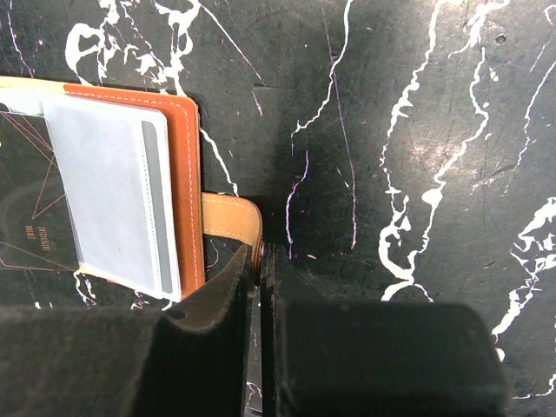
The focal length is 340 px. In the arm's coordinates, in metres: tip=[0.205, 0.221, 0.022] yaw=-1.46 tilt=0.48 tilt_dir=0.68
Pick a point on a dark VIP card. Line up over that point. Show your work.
Dark VIP card: at (37, 241)
Spot straight below the gripper: (266, 239)
Error right in the image ≈ -0.120 m
Error up in the image ≈ -0.013 m
Image right, in the arm's axes = (cos(yaw), sin(yaw)) = (cos(-1.46), sin(-1.46)) = (0.111, -0.994)
Image up, in the arm's axes = (-sin(yaw), cos(yaw)) = (0.994, 0.111)
Move = error right · image right + error up · image up = -0.120 · (0.111, -0.994) + (-0.013) · (0.994, 0.111) = (-0.026, 0.118) m
Target = tip + move = (0.205, 0.221) + (-0.026, 0.118) = (0.179, 0.339) m
Length of the move = √((-0.026)² + 0.118²) = 0.121 m
Lined up already (within 0.02 m)? 0.121 ≥ 0.02, so no
